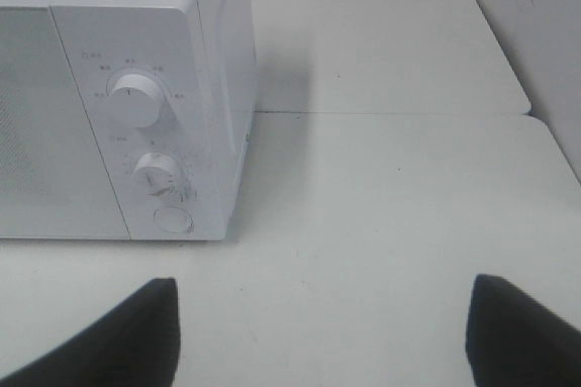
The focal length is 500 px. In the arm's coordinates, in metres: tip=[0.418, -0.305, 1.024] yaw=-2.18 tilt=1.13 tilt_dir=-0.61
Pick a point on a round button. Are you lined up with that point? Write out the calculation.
Round button: pixel (174, 220)
Spot straight below the gripper: below the picture
Error right in the picture ≈ -0.127 m
Error up in the picture ≈ 0.245 m
Picture right, in the arm's axes = (cos(yaw), sin(yaw)) = (cos(-2.18), sin(-2.18)) = (-0.572, -0.820)
Picture up, in the arm's axes = (-sin(yaw), cos(yaw)) = (0.820, -0.572)
Move = error right × picture right + error up × picture up = -0.127 × (-0.572, -0.820) + 0.245 × (0.820, -0.572) = (0.274, -0.036) m
Goal = tip + move = (0.418, -0.305) + (0.274, -0.036) = (0.692, -0.341) m
Length of the move = √(0.274² + (-0.036)²) = 0.276 m
Lined up (within 0.02 m)? 0.276 ≥ 0.02, so no
